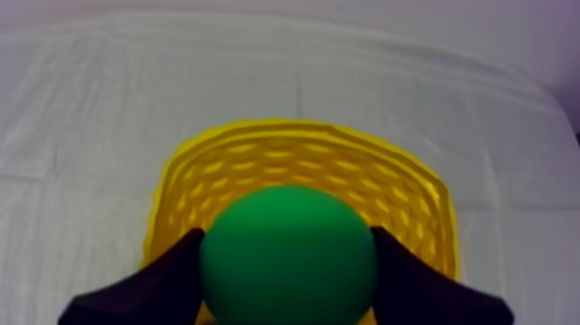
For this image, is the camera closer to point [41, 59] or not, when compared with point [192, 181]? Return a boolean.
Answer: False
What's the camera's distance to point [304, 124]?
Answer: 20.1 cm
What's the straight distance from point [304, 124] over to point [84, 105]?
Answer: 23.1 cm
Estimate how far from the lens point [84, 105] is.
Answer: 27.8 cm
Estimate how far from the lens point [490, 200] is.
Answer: 32.8 cm
